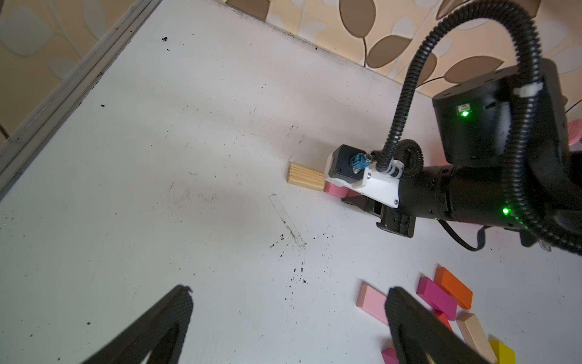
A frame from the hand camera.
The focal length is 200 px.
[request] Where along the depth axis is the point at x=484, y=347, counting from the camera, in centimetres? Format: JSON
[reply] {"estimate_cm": 30.3}
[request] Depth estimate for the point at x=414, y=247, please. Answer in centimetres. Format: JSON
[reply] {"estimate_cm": 35.1}
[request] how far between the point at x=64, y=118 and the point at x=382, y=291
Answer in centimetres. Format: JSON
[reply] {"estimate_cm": 50.1}
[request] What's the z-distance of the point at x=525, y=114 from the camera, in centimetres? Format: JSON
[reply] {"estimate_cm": 13.3}
